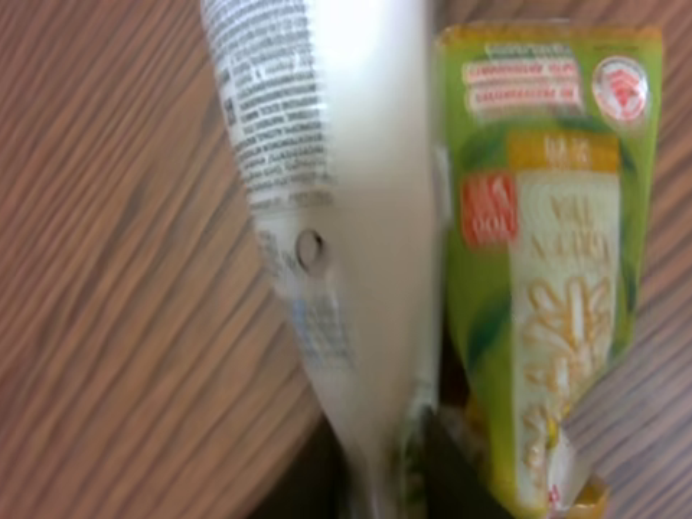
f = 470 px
how about the point at [117, 473], is it farther than 10 cm from the camera
Write 1 for yes and 0 for no.
1
Now find how far the point at [25, 395] is from the point at [127, 38]. [cm] Reply in plain English.
Taking depth into account, the point at [127, 38] and the point at [25, 395] are 13.9 cm apart.
Compare the depth of the point at [25, 395] and the point at [127, 38]; which is closer to the camera? Reply in plain English.
For the point at [25, 395] versus the point at [127, 38], closer to the camera is the point at [127, 38].
Range to the point at [84, 146]? [cm] Reply in plain English.
Measured from the camera, the point at [84, 146] is 16.5 cm away.
Given 30 cm, is the point at [62, 192] nearer the camera than that? Write 1 for yes and 0 for no.
1
Give the depth of the point at [142, 196] relative to the camera. [cm] Reply in plain English.
In camera coordinates, the point at [142, 196] has a depth of 16.5 cm.
